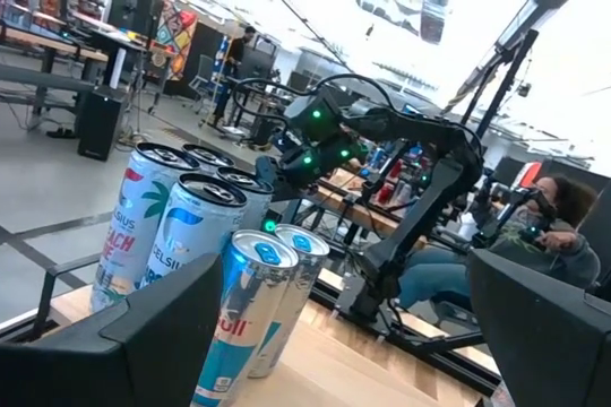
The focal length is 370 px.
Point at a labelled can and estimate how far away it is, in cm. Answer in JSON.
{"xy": [160, 163], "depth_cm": 28.9}
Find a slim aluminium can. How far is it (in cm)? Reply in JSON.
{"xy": [257, 190], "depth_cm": 31.7}
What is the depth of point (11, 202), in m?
2.187
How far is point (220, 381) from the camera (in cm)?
27.8
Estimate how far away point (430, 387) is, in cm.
68.6
